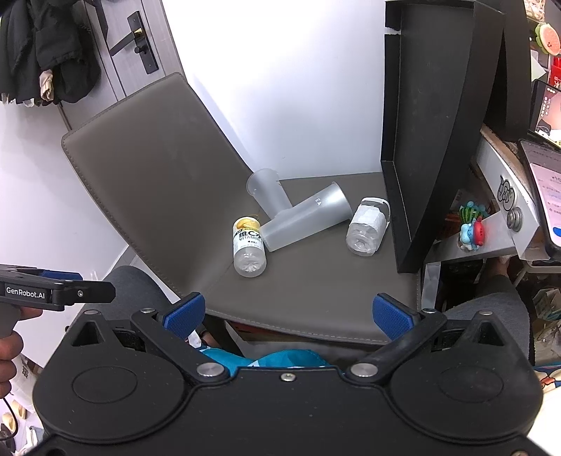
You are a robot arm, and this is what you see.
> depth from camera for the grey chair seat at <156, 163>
about 46.2 centimeters
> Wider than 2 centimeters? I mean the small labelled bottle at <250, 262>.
yes
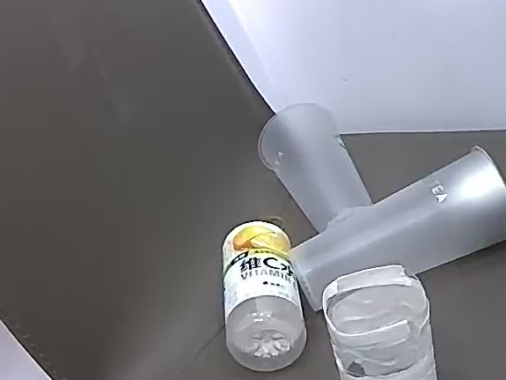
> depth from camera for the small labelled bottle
about 48.4 centimeters
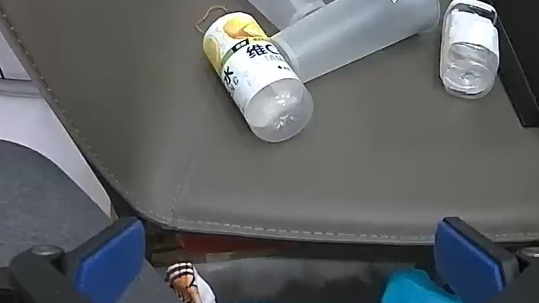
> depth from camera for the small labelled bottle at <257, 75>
about 44.0 centimeters
